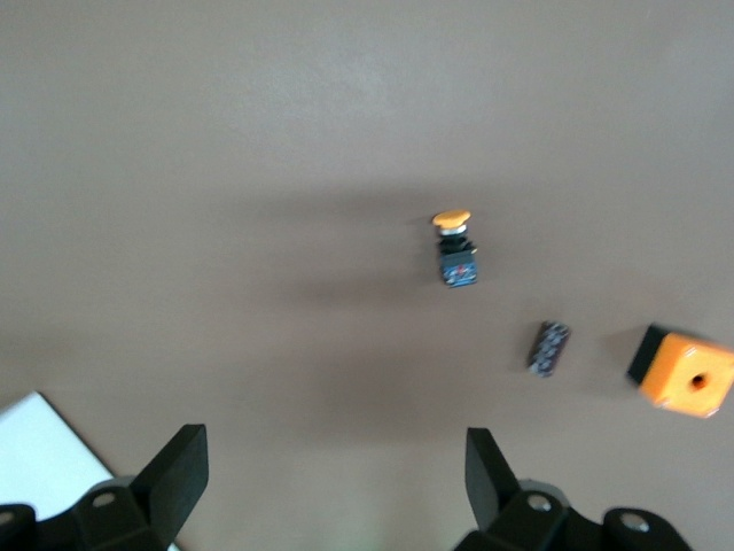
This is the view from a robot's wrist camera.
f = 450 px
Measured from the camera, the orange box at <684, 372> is 49.1 cm away.
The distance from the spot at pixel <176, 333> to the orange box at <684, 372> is 58.7 cm.
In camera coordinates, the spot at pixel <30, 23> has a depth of 43.0 cm.
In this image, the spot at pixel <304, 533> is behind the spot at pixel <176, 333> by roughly 10.0 cm.
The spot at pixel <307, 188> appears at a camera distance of 48.3 cm.
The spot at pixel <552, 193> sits 49.0 cm from the camera.
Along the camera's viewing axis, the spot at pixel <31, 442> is 51.2 cm out.
